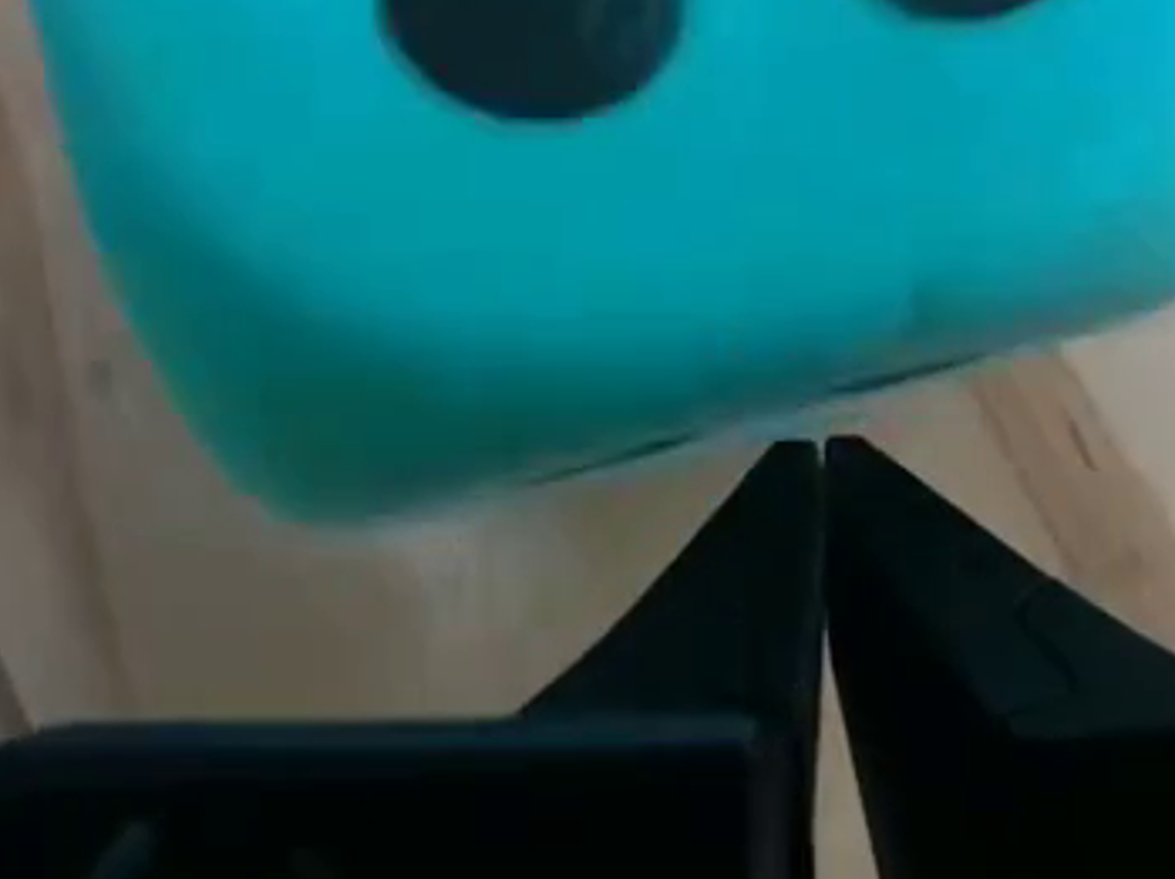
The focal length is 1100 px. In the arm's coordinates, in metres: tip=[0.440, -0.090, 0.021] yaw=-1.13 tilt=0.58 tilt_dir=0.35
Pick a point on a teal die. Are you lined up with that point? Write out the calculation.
Teal die: pixel (671, 65)
Where the gripper would land: (807, 509)
Offset right in the image ≈ -0.017 m
Offset up in the image ≈ 0.022 m
Image right, in the arm's axes = (cos(yaw), sin(yaw)) = (cos(-1.13), sin(-1.13)) = (0.427, -0.904)
Image up, in the arm's axes = (-sin(yaw), cos(yaw)) = (0.904, 0.427)
Move = offset right × image right + offset up × image up = -0.017 × (0.427, -0.904) + 0.022 × (0.904, 0.427) = (0.013, 0.025) m
New position = tip + move = (0.440, -0.090) + (0.013, 0.025) = (0.453, -0.065) m
Distance to move = √(0.013² + 0.025²) = 0.028 m
Lined up (within 0.02 m)? 0.028 ≥ 0.02, so no
